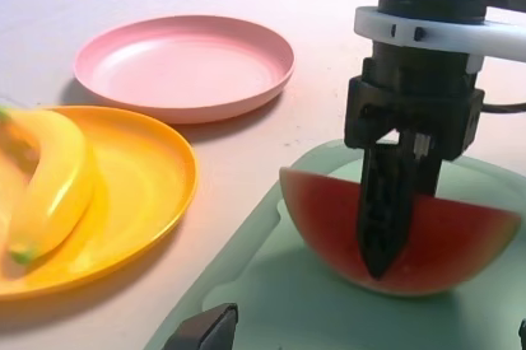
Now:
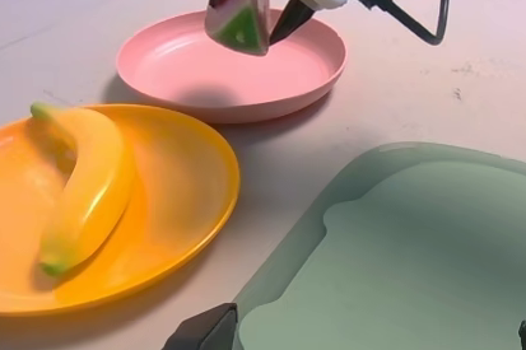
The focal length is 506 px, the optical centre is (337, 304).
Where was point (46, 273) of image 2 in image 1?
[16, 261]
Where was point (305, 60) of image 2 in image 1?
[255, 65]
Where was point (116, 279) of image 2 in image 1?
[84, 265]
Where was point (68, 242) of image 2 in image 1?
[36, 232]
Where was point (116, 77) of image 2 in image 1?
[74, 80]
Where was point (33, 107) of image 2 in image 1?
out of view
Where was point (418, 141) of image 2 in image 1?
hidden
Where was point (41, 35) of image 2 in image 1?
out of view
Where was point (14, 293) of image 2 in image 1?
out of view
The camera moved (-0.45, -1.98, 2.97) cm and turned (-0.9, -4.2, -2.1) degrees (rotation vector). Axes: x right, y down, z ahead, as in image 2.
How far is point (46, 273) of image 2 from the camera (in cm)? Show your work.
In image 1: (16, 261)
Lens distortion: small
Corrected for the turn = (16, 261) rotated by (0.9, 4.2, 2.1) degrees = (67, 244)
Shift in y = 244 − 273 = -29 px
Pixels from centre = 244 − 304 = -60 px
Depth = (focal length × move down − pixels from centre × move ahead) / shift = (506 × (-1.98) − (-60) × 2.97) / (-29) = (-1001.88 − (-178.2)) / (-29) = -823.68 / (-29) = 28.4 cm
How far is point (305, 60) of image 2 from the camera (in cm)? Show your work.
In image 1: (255, 65)
Lens distortion: small
Corrected for the turn = (255, 65) rotated by (0.9, 4.2, 2.1) degrees = (301, 55)
Shift in y = 55 − 60 = -5 px, too small to triangulate
Depth ≈ 47.7 cm
